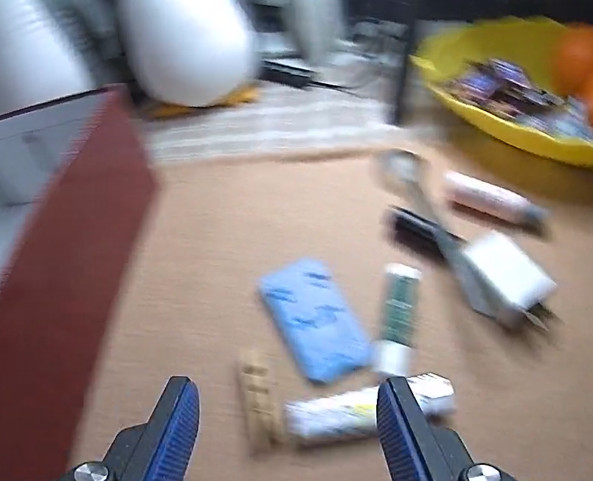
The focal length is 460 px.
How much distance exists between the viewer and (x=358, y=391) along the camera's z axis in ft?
0.77

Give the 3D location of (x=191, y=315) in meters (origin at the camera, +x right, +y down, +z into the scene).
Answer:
(-0.067, 0.048, 0.282)

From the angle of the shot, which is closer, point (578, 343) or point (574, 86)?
point (578, 343)

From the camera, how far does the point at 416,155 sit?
348mm

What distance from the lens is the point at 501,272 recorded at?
24.3 centimetres

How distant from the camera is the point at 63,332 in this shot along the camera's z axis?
23.0 cm

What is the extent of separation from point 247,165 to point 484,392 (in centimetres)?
25.0

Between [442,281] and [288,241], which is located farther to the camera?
[288,241]

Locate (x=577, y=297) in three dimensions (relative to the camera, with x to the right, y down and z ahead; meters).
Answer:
(0.178, 0.033, 0.248)

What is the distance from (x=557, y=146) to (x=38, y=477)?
0.38m

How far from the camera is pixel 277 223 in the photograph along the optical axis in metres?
0.32

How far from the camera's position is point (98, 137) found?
0.27m

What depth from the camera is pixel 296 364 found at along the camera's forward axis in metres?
0.25

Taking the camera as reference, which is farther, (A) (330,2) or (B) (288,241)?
(A) (330,2)

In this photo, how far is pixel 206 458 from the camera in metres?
0.22

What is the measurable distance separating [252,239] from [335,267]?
0.06 meters

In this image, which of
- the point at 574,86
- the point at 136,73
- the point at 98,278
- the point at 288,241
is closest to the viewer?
the point at 98,278

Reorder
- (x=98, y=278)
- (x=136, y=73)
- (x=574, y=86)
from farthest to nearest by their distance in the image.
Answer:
(x=136, y=73), (x=574, y=86), (x=98, y=278)

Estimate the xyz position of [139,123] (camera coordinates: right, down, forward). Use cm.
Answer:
(-16.4, -12.5, 44.9)

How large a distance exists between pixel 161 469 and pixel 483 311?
8.62 inches

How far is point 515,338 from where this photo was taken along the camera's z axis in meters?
0.24

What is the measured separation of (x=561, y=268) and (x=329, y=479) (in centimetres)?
19.6

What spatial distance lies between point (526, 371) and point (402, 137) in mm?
216
